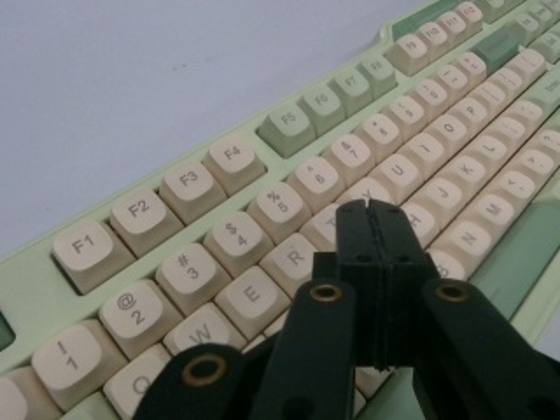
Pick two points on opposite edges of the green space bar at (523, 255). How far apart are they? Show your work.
True size ≈ 1.8 cm
Endpoints: (502, 240), (543, 269)
Size in the image = sqrt((543 - 502)^2 + (269 - 240)^2) = 50 px
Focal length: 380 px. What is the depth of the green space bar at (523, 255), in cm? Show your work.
Depth = focal length * true size / size in the image = 380 * 1.8 / 50 = 13.7 cm
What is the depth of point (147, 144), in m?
0.19
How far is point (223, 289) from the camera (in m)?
0.12
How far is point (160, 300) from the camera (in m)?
0.11
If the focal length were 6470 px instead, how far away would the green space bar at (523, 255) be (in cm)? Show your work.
Depth = focal length * true size / size in the image = 6470 * 1.8 / 50 = 232.9 cm
